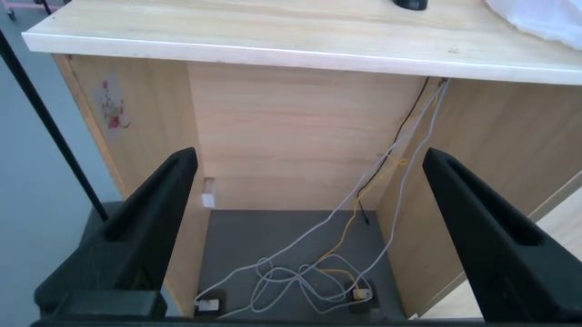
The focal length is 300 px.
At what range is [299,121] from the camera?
3.335 feet

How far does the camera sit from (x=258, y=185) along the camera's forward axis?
123.4 cm

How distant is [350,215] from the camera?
136.2 centimetres

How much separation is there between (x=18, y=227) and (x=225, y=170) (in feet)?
2.644

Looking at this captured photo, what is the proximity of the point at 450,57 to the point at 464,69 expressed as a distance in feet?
0.102

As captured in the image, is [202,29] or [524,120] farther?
[524,120]

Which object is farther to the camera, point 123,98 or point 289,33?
point 123,98

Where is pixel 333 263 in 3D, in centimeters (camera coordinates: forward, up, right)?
(121.5, -38.6, 17.4)

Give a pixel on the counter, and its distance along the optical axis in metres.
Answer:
(273, 37), 0.305 metres

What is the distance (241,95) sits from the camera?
932 millimetres

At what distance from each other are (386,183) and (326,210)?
0.294 metres

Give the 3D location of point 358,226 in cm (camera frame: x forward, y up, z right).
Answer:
(133.0, -25.8, 30.2)

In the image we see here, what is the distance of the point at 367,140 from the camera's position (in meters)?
1.095

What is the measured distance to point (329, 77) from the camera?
908 mm

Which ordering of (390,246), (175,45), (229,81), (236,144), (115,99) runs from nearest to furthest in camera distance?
1. (175,45)
2. (115,99)
3. (229,81)
4. (236,144)
5. (390,246)

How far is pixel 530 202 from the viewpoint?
2.084ft

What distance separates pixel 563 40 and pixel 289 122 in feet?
2.319

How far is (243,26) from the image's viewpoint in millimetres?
320
